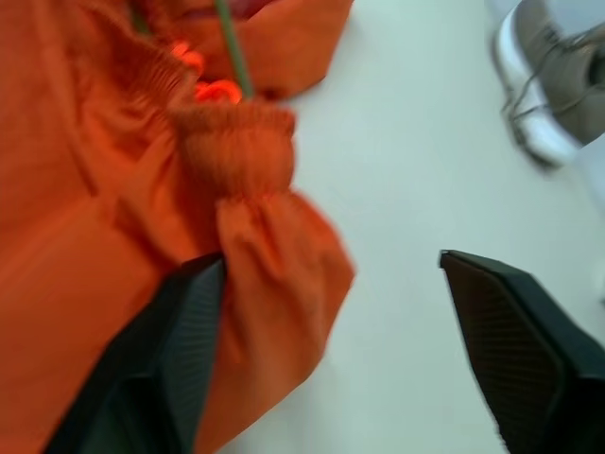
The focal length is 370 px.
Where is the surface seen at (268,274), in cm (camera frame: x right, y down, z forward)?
(-0.8, 1.3, 10.3)

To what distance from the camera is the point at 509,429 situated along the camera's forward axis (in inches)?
2.85

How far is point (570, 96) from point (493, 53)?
0.152 metres

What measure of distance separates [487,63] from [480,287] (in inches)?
22.04

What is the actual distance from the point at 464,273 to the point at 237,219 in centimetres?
6.1

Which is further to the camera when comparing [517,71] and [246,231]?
[517,71]

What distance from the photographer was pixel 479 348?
8.4cm

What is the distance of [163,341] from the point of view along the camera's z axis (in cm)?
6.3

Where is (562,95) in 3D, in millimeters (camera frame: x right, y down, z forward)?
(331, -165, 459)

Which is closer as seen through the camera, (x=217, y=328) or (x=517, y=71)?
(x=217, y=328)

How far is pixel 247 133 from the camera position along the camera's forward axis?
10.6 centimetres

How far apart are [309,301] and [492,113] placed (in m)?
0.474

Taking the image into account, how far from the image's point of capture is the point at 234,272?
9.8cm

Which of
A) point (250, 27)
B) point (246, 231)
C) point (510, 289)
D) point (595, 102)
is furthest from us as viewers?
point (595, 102)

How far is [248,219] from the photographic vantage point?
0.105m

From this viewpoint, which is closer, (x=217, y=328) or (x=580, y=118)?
(x=217, y=328)

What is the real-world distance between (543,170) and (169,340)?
57.2 cm

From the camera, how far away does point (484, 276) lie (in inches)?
3.24

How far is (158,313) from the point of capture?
0.226ft

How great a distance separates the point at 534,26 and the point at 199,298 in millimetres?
621

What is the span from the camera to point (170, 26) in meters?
0.191

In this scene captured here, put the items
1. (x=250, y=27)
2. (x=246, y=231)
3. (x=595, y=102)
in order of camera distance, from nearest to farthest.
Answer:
(x=246, y=231) < (x=250, y=27) < (x=595, y=102)

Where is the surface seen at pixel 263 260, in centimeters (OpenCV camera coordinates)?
(-0.9, 0.9, 10.2)
